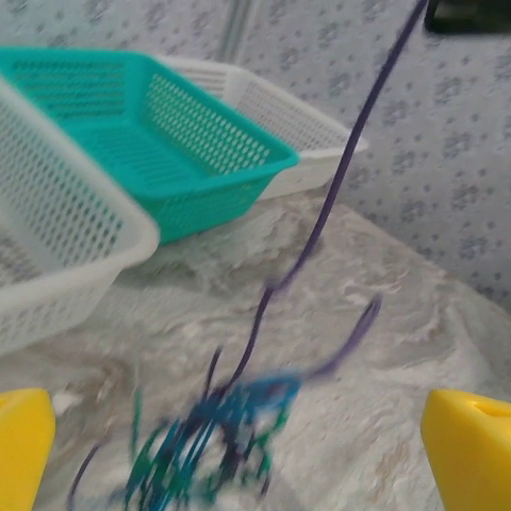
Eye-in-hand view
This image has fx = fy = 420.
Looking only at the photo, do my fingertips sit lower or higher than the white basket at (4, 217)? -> lower
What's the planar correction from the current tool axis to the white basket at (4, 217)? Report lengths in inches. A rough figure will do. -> left: 9 in; down: 3 in
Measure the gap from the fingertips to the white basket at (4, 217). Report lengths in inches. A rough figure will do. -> about 16 in
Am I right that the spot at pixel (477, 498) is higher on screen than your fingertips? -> no
